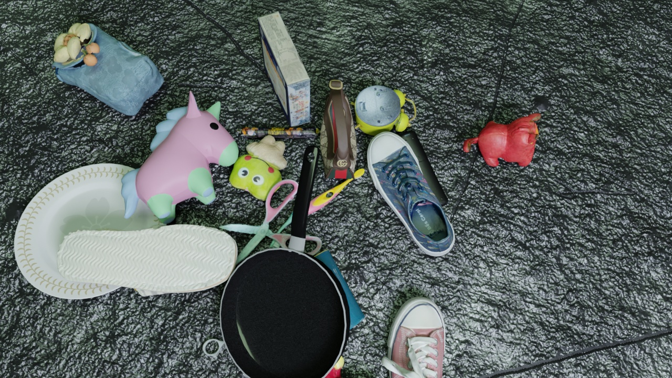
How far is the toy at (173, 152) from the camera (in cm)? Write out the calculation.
Edge pixels: (219, 102), (126, 218)
Physical size across the view ≈ 24.7 cm
Apparent size = √((219 - 126)² + (218 - 102)²) = 149 px
Focal length ≈ 480 px
Depth = focal length × physical size / apparent size = 480 × 24.7 / 149 = 79.6 cm
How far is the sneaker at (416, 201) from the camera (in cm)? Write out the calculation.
Edge pixels: (378, 134), (439, 255)
Physical size across the view ≈ 22.7 cm
Apparent size = √((439 - 378)² + (255 - 134)²) = 136 px
Depth = focal length × physical size / apparent size = 480 × 22.7 / 136 = 80.1 cm
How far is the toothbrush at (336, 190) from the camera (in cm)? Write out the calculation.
Edge pixels: (309, 209), (364, 172)
Physical size across the view ≈ 11.7 cm
Apparent size = √((364 - 309)² + (209 - 172)²) = 66 px
Depth = focal length × physical size / apparent size = 480 × 11.7 / 66 = 85.1 cm
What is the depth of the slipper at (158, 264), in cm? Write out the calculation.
Edge pixels: (57, 264), (237, 256)
Physical size across the view ≈ 27.9 cm
Apparent size = √((237 - 57)² + (264 - 256)²) = 180 px
Depth = focal length × physical size / apparent size = 480 × 27.9 / 180 = 74.4 cm
